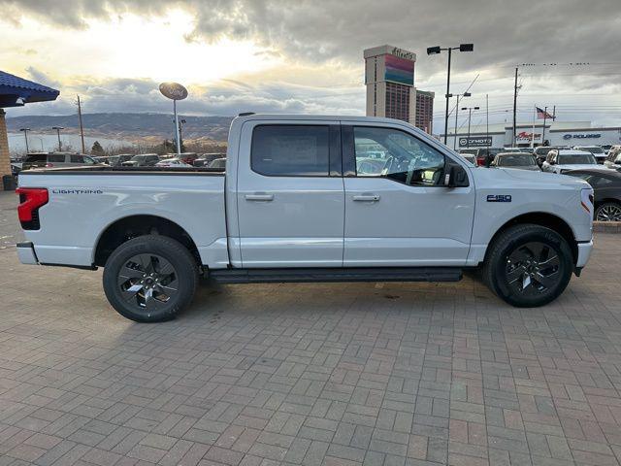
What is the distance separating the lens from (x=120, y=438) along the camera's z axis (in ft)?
9.14

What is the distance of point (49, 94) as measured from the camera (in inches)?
714

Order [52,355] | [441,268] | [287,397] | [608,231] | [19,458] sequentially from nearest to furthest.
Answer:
1. [19,458]
2. [287,397]
3. [52,355]
4. [441,268]
5. [608,231]

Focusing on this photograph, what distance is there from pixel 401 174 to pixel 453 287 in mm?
1918

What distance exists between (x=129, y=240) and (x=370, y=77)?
174ft

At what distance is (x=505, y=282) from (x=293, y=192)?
7.99 ft

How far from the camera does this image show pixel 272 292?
5641mm

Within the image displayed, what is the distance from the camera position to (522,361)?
3.70 m

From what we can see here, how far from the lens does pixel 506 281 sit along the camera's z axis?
479 cm

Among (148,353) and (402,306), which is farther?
(402,306)

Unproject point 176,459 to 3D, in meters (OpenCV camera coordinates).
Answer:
(-0.77, 1.30, 2.59)

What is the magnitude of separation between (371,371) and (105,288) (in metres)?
2.79

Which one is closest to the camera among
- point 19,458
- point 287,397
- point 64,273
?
point 19,458

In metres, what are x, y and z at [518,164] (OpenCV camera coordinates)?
(7.66, -2.52, 16.64)

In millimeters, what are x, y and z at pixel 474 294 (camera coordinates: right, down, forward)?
(1970, 738, 5418)

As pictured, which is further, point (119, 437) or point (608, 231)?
point (608, 231)

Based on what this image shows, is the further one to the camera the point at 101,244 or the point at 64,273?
the point at 64,273

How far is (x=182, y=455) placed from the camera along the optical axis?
262 centimetres

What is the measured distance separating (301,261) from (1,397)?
2.69m

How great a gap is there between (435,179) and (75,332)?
389cm

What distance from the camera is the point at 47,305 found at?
17.3 feet

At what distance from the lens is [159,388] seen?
11.1 feet

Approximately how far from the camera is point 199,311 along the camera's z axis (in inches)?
198
